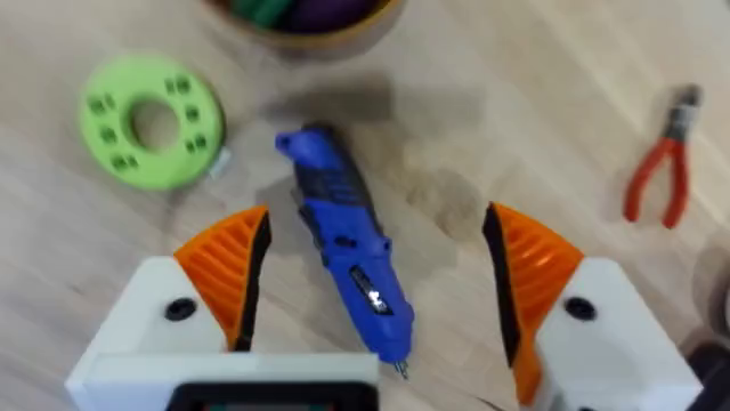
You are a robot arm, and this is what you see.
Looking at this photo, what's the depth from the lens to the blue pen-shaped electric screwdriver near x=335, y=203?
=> It's roughly 306 millimetres from the lens.
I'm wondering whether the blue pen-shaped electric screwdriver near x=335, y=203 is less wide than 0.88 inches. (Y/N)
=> N
